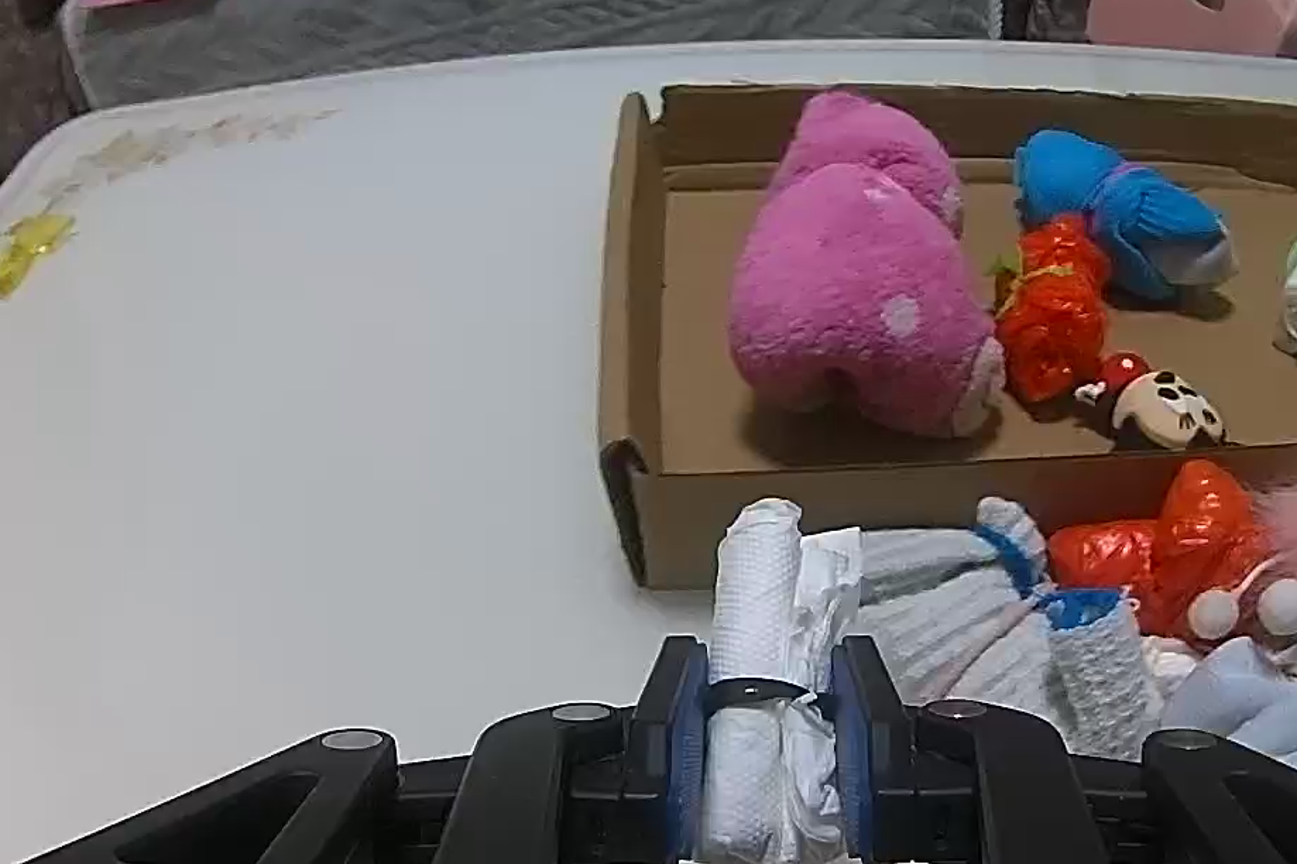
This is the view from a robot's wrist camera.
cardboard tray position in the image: (1105, 475)
